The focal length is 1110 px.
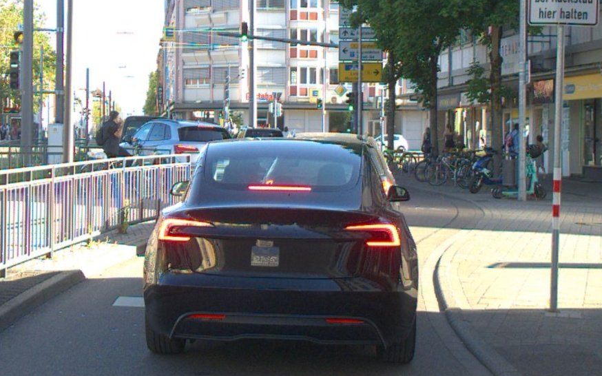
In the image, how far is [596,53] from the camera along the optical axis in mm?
35418

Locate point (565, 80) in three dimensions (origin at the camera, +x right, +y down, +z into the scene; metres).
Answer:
(7.75, -3.02, 33.39)

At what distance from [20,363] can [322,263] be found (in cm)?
207

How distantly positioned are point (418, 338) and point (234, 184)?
5.24 feet

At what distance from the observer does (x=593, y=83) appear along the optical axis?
31.3 metres

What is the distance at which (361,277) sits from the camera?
6.87 meters

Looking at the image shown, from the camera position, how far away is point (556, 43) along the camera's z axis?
38.5 meters

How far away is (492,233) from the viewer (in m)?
16.8

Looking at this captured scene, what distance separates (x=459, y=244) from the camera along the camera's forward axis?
15.3 meters

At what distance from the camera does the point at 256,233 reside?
6939 mm

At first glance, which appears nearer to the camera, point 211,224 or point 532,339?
point 211,224

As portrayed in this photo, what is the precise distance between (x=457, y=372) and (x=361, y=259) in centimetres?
113

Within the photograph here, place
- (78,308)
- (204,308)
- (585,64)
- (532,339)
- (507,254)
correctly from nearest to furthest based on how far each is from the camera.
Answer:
(204,308), (532,339), (78,308), (507,254), (585,64)

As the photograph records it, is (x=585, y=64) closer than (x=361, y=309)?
No

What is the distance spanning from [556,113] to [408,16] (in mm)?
11826

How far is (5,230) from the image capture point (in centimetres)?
1000

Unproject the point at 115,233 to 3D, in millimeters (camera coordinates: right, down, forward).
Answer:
(-2385, 567, 14204)

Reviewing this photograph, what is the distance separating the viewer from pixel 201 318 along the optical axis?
6.89 metres

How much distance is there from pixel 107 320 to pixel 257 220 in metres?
2.49

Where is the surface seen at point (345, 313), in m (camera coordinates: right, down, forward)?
(0.27, 0.73, 6.90)

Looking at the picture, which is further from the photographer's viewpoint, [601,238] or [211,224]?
[601,238]

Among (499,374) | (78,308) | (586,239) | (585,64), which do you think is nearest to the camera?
(499,374)

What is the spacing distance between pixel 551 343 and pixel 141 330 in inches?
119
